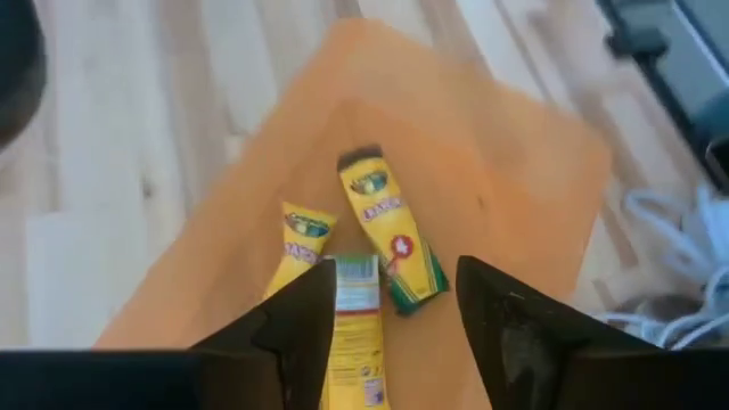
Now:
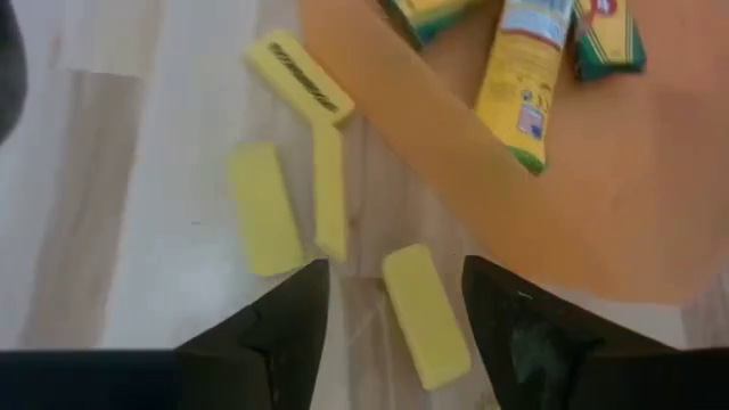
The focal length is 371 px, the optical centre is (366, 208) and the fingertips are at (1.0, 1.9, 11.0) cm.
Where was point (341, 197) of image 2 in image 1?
out of view
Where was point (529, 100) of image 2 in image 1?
[368, 375]
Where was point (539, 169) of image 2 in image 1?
out of view
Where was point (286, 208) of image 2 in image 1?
out of view
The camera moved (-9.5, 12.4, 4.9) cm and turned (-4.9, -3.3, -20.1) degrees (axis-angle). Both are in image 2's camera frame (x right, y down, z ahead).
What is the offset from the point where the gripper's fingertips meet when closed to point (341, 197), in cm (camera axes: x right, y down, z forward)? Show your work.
Match in image 1: out of view, so can't triangulate
Depth ≈ 14.7 cm
Right of the camera = (x − centre x) × depth / focal length = (341 − 366) × 14.7 / 371 = -1.0 cm
Down from the camera = (y − centre y) × depth / focal length = (197 − 208) × 14.7 / 371 = -0.4 cm
From the fingertips = (right, down, depth) − fingertips = (-1.0, -0.4, 14.7) − (1.0, 1.9, 11.0) = (-2.0, -2.3, 3.7) cm
Is that point where the fingertips would close? no
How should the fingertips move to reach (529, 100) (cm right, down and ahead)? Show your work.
Match in image 1: (368, 375)
Lens distortion: small
With the camera's turn undone = (368, 375) rotated by (4.9, 3.3, 20.1) degrees = (338, 333)
Disparity in y = 333 − 100 = 233 px
Pixels from centre = 333 − 208 = 125 px
Depth = (focal length × move down − pixels from centre × move ahead) / disparity = (371 × 12.4 − 125 × 4.9) / 233 = (4600.4 − 612.5) / 233 = 3987.9 / 233 = 17.1 cm
Right of the camera = (x − centre x) × depth / focal length = (529 − 366) × 17.1 / 371 = 7.5 cm
Down from the camera = (y − centre y) × depth / focal length = (100 − 208) × 17.1 / 371 = -5.0 cm
From the fingertips = (right, down, depth) − fingertips = (7.5, -5.0, 17.1) − (1.0, 1.9, 11.0) = (6.5, -6.9, 6.1) cm
Is that point where the fingertips would close? no
